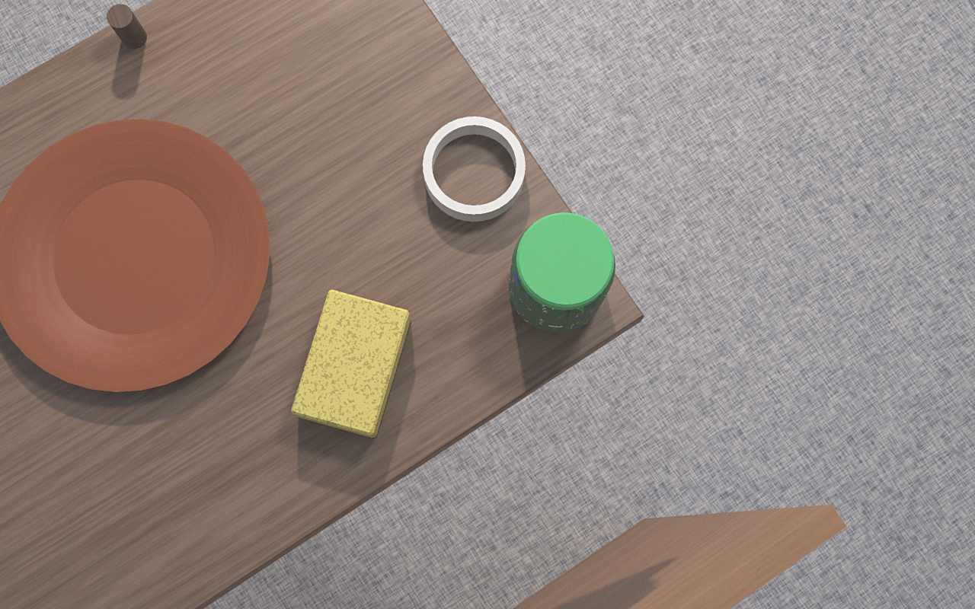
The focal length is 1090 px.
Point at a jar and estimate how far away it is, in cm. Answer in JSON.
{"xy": [561, 272], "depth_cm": 87.7}
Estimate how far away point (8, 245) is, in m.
0.97
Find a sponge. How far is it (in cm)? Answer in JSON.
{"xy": [352, 364], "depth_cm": 92.5}
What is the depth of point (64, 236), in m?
0.98
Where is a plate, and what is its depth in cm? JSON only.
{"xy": [130, 255], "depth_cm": 97.7}
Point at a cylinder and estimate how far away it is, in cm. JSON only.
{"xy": [126, 26], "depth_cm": 98.0}
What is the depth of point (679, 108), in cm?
190.9
